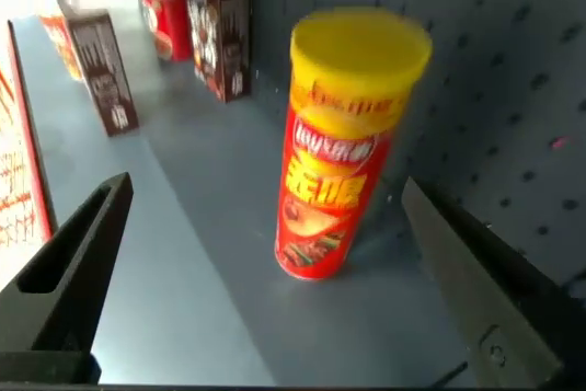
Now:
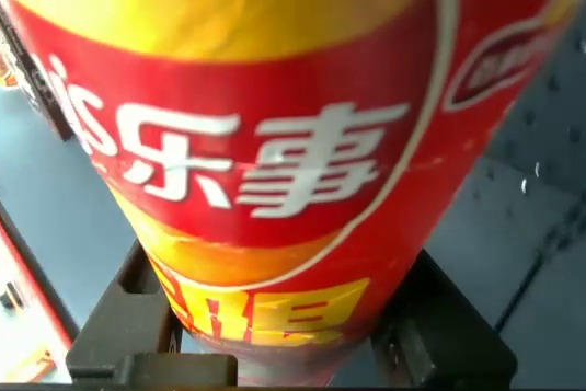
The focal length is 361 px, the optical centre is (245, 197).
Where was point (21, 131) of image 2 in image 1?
[80, 121]
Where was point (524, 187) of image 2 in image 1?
hidden
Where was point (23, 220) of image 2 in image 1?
[62, 202]
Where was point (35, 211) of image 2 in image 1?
[73, 197]
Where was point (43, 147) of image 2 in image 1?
[94, 140]
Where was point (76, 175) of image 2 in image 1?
[112, 172]
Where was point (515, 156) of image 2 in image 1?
hidden
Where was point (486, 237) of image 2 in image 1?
[445, 316]
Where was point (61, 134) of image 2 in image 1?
[107, 135]
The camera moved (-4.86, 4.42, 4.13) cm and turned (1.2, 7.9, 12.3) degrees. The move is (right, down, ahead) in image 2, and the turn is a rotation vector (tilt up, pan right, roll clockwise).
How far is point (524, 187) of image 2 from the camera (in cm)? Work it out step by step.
Same point in image 1: hidden, so can't triangulate
Depth by eye ≈ 26.5 cm
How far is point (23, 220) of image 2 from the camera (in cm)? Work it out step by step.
Same point in image 1: (62, 202)
Lens distortion: small
Without the rotation = (62, 202) rotated by (-1.2, -7.9, -12.3) degrees = (1, 258)
Parallax in y = 258 - 220 = 38 px
Pixels from centre = 258 - 197 = 61 px
Depth = (focal length * move down - pixels from centre * move ahead) / parallax = (361 * 4.42 - 61 * 4.13) / 38 = (1595.62 - 251.93) / 38 = 1343.69 / 38 = 35.4 cm
